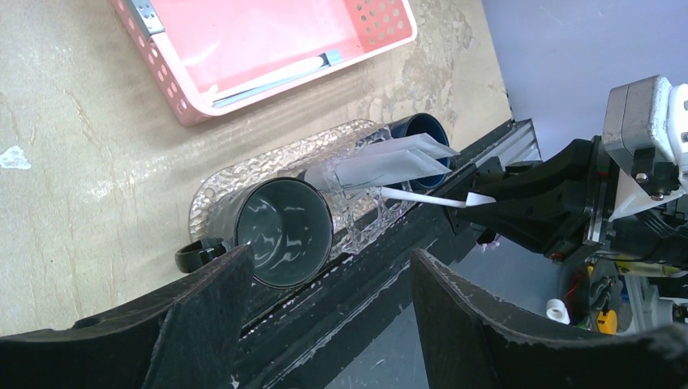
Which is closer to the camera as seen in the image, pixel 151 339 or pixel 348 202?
pixel 151 339

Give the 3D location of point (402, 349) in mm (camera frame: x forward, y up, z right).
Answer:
(472, -208, 73)

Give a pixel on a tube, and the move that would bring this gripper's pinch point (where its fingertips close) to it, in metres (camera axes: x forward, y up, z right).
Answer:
[380, 167], offset (0.139, 0.048, 0.034)

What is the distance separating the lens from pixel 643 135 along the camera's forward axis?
0.170 m

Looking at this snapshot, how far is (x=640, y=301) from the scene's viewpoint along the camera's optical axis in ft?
3.913

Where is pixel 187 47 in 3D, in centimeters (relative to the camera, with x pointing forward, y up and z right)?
(32.6, 14.0, -15.2)

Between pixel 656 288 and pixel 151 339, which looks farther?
pixel 656 288

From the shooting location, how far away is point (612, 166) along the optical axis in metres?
0.224

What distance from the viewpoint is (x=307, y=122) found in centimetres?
41.1

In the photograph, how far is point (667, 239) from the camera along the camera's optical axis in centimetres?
22.8

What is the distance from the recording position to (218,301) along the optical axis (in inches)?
4.20

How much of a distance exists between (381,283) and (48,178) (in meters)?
0.359

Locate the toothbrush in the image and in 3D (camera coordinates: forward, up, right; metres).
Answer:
[422,197], at (0.354, -0.001, 0.075)

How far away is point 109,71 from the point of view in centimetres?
28.7

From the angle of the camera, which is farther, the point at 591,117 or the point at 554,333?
the point at 591,117

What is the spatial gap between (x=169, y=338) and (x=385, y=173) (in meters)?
0.231

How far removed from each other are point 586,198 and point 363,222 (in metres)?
0.187

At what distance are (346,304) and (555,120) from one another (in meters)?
0.632

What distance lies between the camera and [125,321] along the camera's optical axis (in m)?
0.073
